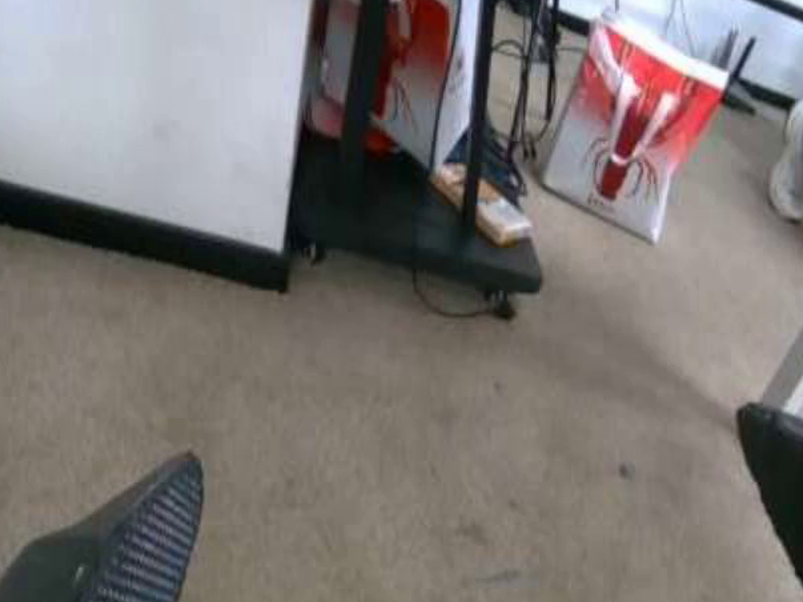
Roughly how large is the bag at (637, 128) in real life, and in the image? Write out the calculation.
True size ≈ 26.4 cm
Edges: (569, 97), (689, 151)
Size in the image = sqrt((689 - 569)^2 + (151 - 97)^2) = 132 px
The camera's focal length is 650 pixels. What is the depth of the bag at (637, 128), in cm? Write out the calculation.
Distance from the camera = focal length * true size / size in the image = 650 * 26.4 / 132 = 130.0 cm
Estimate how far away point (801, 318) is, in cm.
143.3
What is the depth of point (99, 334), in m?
0.766
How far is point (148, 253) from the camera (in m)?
0.876
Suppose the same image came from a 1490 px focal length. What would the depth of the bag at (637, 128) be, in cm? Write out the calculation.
Distance from the camera = focal length * true size / size in the image = 1490 * 26.4 / 132 = 298.0 cm
